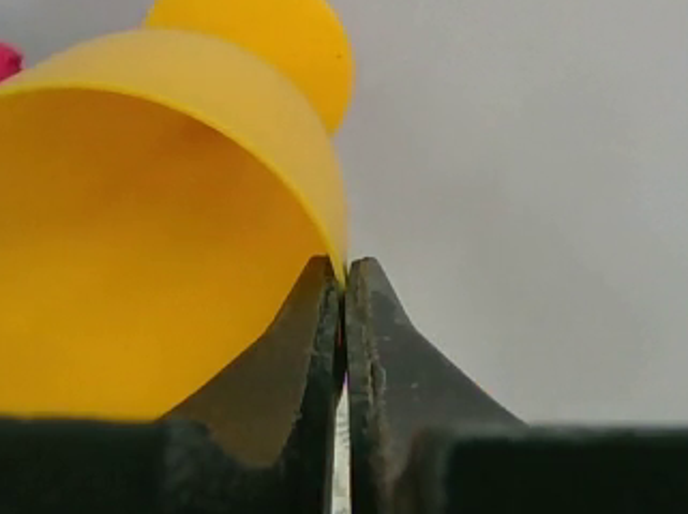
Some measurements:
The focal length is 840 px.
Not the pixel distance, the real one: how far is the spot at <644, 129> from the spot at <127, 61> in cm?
36.5 cm

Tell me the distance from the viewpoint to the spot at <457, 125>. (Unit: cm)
50.9 cm

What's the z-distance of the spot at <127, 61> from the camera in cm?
14.4 cm

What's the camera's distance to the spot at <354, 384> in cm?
9.4 cm

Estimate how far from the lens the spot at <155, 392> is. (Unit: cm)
18.1 cm

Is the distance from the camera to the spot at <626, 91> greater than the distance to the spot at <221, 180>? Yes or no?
Yes

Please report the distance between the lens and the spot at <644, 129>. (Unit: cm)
44.7 cm

